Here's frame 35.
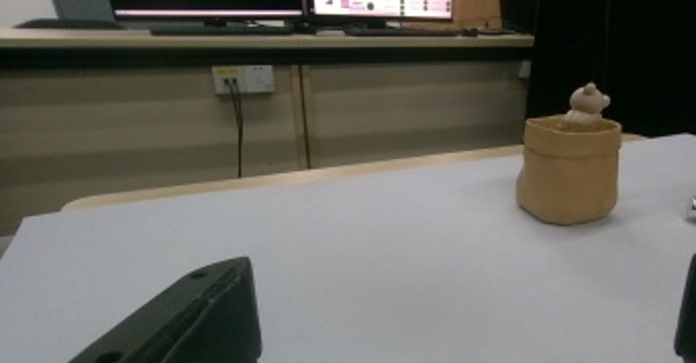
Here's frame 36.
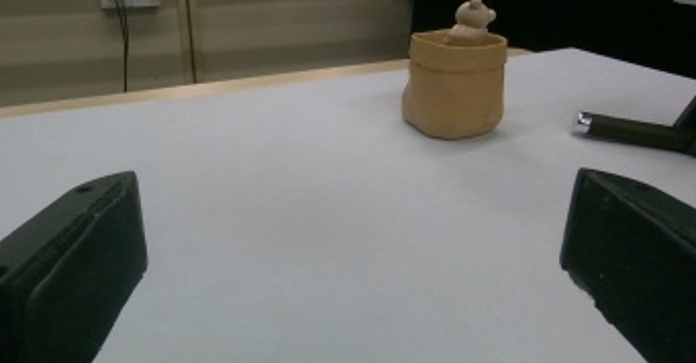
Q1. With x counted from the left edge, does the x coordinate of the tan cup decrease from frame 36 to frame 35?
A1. no

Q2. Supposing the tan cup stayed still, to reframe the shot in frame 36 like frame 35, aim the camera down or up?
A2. up

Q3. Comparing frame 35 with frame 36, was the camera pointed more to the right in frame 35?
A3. no

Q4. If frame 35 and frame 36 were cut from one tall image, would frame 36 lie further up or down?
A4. down

